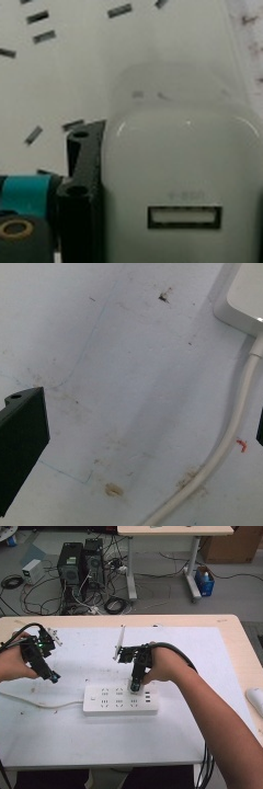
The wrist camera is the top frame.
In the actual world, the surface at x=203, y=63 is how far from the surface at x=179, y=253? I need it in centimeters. 6.5 cm
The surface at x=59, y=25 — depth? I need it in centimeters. 13.6 cm
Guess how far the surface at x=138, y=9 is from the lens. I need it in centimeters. 13.1 cm
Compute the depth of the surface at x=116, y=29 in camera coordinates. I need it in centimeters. 13.4 cm
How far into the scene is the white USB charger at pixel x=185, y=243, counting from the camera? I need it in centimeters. 8.4 cm
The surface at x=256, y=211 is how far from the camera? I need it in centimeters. 8.3 cm
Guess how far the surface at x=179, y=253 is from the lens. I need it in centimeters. 8.5 cm
